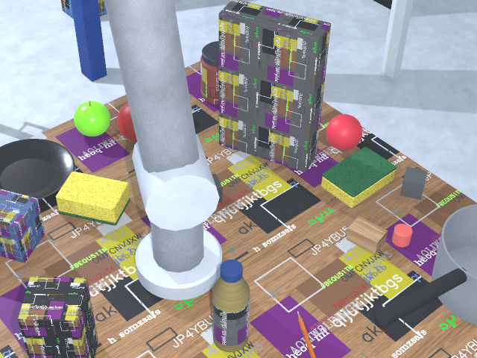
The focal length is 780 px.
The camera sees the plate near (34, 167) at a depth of 1.39 meters.
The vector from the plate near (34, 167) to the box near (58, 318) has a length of 0.48 meters.
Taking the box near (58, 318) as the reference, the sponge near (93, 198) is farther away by 0.30 meters.
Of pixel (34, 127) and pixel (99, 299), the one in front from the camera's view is pixel (99, 299).
